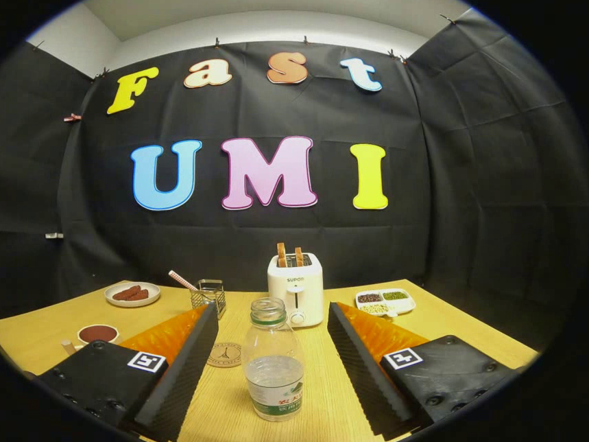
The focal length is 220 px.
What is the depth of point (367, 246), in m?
0.819
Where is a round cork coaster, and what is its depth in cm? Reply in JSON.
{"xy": [225, 356], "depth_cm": 32.4}
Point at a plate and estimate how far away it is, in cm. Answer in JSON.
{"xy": [121, 286], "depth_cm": 63.6}
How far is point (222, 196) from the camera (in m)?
0.816
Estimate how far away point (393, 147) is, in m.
0.832
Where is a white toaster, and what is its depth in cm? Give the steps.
Position in the image: (295, 283)
Endpoints: (268, 291), (323, 288)
Span in pixels = sqrt((323 - 268)**2 + (291 - 288)**2) = 55 px
Actual span ~ 11.7 cm
Distance = focal length * actual span / span in pixels = 220 * 11.7 / 55 = 46.8 cm
